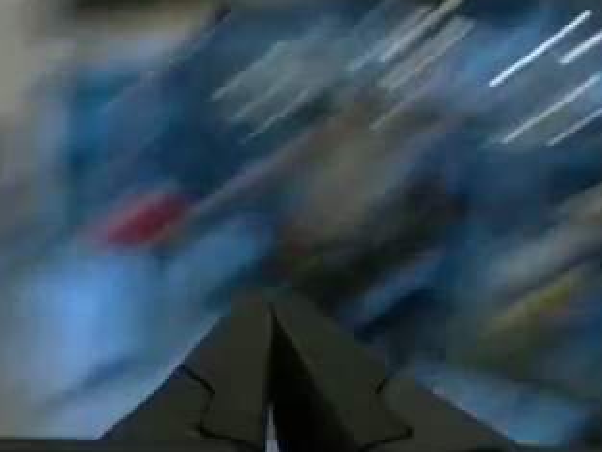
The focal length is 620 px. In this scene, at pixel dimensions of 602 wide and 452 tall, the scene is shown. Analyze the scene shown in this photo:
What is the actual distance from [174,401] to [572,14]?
2582 mm

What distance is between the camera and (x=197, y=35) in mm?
2656

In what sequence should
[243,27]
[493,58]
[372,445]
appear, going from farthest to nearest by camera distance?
1. [243,27]
2. [493,58]
3. [372,445]

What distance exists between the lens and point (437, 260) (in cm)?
248.4

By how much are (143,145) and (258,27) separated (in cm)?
71.4

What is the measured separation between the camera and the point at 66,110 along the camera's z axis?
8.860 ft

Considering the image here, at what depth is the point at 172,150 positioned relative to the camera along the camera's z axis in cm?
268.7

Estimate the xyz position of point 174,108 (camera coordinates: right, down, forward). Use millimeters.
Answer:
(-563, -518, 2685)

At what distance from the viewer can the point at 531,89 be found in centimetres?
238.0

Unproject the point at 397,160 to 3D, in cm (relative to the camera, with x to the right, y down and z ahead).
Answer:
(36.5, -25.9, 252.4)

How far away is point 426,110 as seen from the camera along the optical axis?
2495 millimetres

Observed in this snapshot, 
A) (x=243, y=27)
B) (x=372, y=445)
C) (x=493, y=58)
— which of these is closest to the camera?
(x=372, y=445)

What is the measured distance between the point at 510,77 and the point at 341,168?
2.294 ft

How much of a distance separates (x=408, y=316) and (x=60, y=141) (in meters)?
1.688

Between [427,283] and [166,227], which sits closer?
[427,283]

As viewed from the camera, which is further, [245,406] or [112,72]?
[112,72]

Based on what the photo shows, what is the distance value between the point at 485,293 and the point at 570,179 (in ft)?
1.627

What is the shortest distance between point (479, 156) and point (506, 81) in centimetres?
28.8

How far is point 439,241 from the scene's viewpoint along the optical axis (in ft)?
8.125

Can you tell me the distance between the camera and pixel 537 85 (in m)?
2.374

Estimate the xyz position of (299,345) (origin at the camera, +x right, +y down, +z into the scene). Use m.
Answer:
(-0.001, 0.016, 0.084)

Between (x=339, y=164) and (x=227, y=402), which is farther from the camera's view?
(x=339, y=164)

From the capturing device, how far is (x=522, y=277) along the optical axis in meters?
2.380
